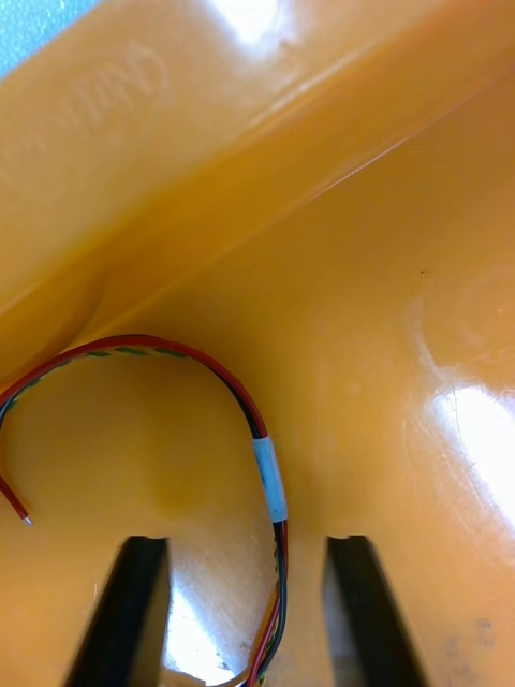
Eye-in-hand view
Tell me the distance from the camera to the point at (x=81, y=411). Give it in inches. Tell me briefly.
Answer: The camera depth at the point at (x=81, y=411) is 4.4 inches.
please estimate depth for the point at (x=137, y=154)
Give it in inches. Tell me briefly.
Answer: The camera depth at the point at (x=137, y=154) is 4.0 inches.
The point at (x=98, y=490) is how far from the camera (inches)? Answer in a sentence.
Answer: Seen from the camera, the point at (x=98, y=490) lies at a depth of 4.6 inches.
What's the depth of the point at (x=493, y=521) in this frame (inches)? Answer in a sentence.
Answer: Relative to the camera, the point at (x=493, y=521) sits at a depth of 4.6 inches.
